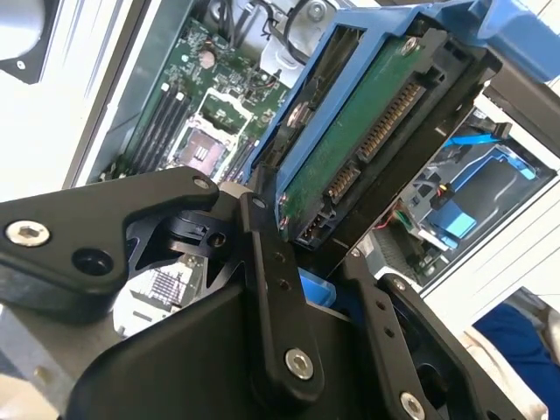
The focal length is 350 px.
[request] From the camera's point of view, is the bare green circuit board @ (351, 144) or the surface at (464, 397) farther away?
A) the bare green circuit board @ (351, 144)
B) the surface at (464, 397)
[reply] A
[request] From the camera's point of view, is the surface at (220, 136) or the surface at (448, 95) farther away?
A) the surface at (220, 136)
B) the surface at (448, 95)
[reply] A
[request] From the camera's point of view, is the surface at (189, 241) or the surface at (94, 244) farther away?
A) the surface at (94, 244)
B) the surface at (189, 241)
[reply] B
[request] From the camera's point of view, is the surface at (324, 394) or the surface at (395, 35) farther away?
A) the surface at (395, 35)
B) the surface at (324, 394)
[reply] A
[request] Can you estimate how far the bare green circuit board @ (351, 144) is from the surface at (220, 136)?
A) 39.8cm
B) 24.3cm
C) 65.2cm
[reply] A
